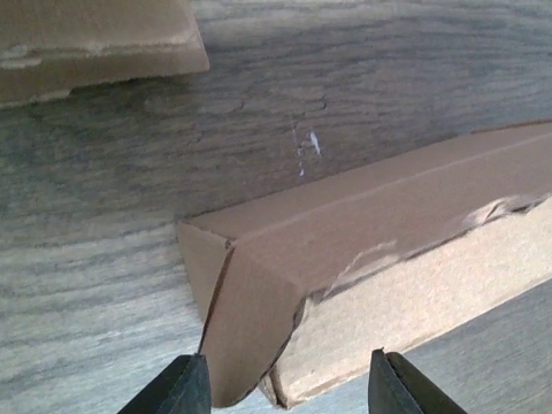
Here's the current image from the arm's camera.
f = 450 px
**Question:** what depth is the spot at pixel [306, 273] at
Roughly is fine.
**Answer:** 9 centimetres.

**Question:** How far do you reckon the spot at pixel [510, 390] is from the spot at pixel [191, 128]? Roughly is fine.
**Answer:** 25 centimetres.

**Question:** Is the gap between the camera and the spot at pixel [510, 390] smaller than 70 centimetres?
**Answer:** Yes.

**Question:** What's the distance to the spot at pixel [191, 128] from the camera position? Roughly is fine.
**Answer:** 21 centimetres.

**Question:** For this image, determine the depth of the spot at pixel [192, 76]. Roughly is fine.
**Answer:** 21 centimetres.

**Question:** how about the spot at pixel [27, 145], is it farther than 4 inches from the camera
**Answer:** Yes.

